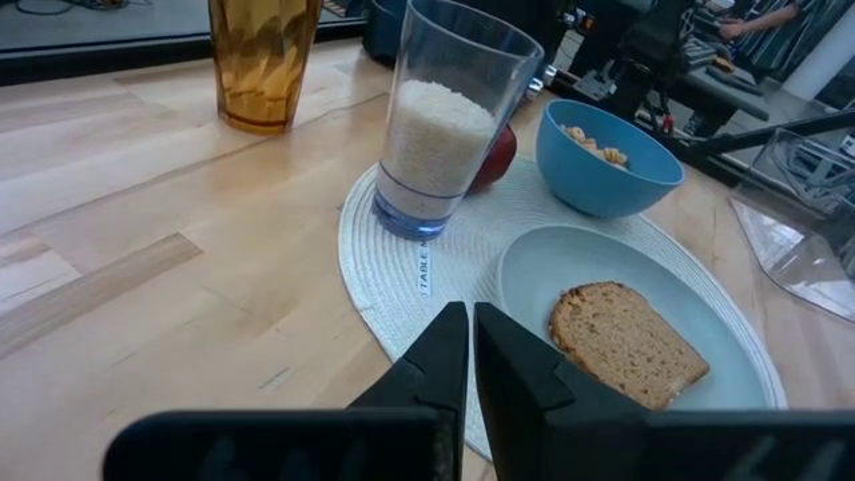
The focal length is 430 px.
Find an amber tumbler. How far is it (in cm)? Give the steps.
Pixel: (262, 56)
Edge pixels: (215, 68), (305, 68)
Apparent span = 305 - 215 = 90 px
Actual span: about 6.6 cm
Depth = focal length * actual span / apparent span = 430 * 6.6 / 90 = 31.5 cm
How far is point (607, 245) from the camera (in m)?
0.36
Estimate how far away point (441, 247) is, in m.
0.33
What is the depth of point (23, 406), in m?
0.17
